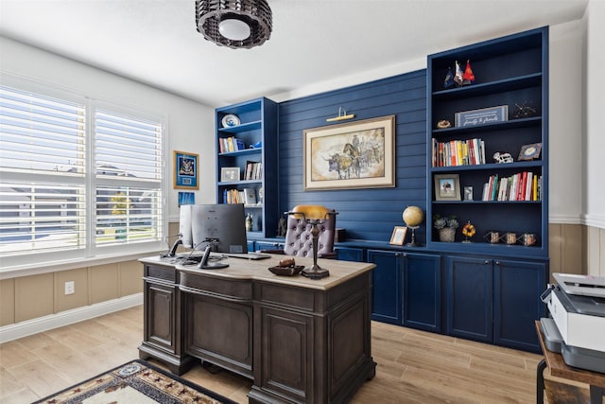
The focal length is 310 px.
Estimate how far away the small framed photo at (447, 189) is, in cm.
314.3
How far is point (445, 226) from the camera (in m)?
3.100
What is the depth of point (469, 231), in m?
3.060
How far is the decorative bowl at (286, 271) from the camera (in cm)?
192.7
